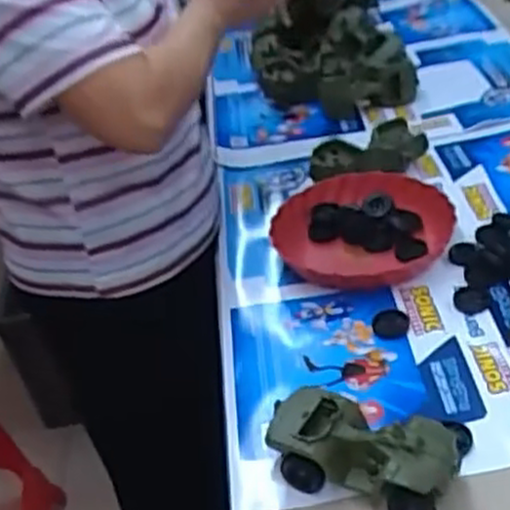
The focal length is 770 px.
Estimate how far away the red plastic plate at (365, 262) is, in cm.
105.2
